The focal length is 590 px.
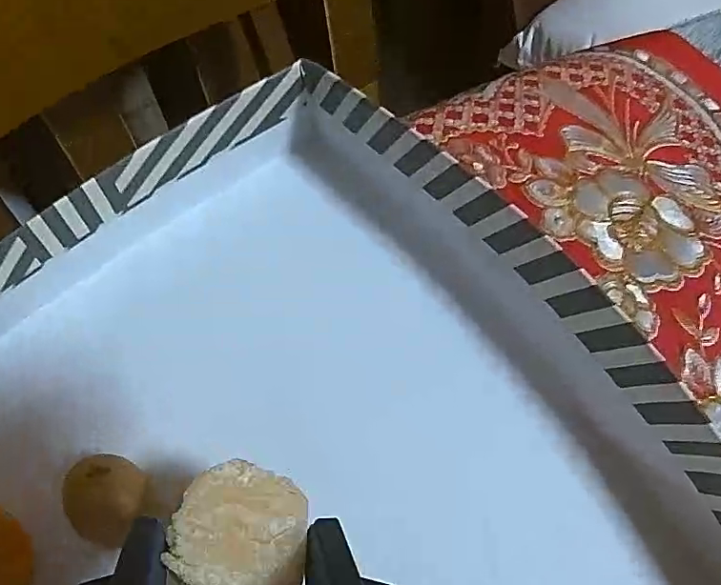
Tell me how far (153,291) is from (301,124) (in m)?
0.080

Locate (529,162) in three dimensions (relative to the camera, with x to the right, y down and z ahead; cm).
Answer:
(6.5, -5.0, 21.3)

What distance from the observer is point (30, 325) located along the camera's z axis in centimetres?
18.1

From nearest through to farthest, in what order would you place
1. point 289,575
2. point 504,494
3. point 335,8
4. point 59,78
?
point 289,575
point 504,494
point 59,78
point 335,8

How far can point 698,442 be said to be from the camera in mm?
124

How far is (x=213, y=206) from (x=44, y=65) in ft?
1.184

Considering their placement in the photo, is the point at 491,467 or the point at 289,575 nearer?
the point at 289,575

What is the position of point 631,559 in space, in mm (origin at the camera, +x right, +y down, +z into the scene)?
(79, 68, 137)

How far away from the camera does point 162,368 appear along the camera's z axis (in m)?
0.171

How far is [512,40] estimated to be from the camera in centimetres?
62.7

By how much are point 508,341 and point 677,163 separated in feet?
0.403

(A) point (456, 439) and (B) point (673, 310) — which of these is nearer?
(A) point (456, 439)

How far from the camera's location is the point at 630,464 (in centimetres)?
14.4

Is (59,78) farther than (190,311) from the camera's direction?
Yes

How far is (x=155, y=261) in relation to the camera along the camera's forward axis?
0.192m

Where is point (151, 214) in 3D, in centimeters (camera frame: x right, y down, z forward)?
(-7.0, -2.8, 19.0)

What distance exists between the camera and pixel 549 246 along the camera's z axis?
5.81 inches

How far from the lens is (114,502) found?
0.129 meters

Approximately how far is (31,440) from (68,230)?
0.228ft

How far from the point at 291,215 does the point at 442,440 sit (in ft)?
0.300

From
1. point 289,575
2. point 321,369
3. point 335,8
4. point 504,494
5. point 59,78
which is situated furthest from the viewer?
point 335,8

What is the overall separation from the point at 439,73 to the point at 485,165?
0.649 m

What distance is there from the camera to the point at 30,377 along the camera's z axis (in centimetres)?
17.0
